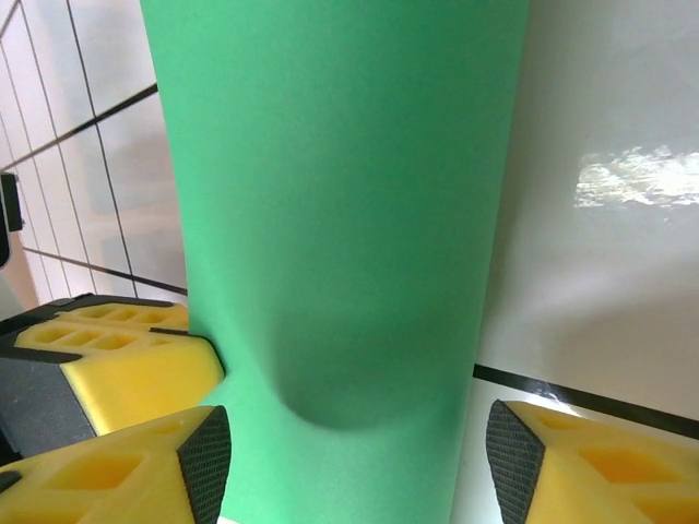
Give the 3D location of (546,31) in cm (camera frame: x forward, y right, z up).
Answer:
(8.1, 3.7, 4.5)

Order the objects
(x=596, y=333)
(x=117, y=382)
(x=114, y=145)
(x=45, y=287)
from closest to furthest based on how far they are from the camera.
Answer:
(x=596, y=333)
(x=117, y=382)
(x=114, y=145)
(x=45, y=287)

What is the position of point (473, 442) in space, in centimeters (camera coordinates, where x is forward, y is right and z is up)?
(11.8, 3.4, -4.8)

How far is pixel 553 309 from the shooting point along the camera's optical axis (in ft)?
0.306

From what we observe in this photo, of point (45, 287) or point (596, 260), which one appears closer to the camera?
point (596, 260)

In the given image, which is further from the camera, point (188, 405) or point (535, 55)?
point (188, 405)

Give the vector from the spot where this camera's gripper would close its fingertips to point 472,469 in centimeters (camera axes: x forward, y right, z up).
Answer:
(2.7, 3.3, -2.3)

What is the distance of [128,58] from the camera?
0.209 meters

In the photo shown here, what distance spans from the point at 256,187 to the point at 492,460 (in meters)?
0.074

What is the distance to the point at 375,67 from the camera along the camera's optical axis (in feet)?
0.209

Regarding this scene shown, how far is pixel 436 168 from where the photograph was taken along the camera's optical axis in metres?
0.071

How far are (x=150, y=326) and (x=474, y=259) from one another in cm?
10.9

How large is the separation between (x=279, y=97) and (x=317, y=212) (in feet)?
0.064

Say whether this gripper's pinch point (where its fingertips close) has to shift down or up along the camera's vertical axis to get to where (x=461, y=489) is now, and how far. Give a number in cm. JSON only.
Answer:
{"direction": "down", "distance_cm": 3.1}

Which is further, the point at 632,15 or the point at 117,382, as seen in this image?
the point at 117,382

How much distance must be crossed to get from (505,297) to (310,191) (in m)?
0.054

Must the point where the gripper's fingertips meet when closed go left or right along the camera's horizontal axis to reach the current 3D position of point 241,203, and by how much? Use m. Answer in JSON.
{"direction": "left", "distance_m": 0.022}

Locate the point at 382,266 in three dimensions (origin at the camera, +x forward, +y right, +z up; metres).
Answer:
(0.076, 0.006, 0.000)

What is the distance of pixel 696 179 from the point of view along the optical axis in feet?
0.233

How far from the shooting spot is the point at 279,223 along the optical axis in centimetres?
7.8

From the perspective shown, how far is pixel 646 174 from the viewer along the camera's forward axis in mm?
76

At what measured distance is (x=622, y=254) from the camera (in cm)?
8.1

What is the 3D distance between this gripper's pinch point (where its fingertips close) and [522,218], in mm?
57

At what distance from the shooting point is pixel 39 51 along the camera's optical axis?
0.306 m

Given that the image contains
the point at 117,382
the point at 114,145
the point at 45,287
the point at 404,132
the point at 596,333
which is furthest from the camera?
the point at 45,287

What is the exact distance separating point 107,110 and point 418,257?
242 mm
